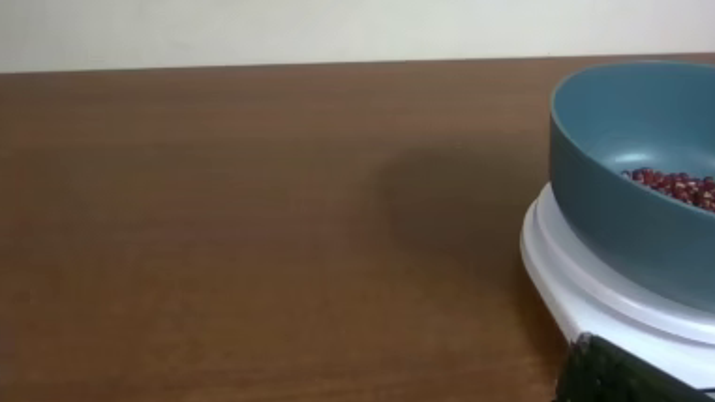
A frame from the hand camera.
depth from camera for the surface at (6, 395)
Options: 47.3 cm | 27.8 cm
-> 27.8 cm
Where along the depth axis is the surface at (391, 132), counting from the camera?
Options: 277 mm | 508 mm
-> 508 mm
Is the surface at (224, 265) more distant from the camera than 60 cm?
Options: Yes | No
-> No
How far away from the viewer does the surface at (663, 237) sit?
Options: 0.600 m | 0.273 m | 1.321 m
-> 0.273 m
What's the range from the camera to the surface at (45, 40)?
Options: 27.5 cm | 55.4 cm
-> 55.4 cm
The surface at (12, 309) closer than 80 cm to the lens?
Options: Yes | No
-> Yes
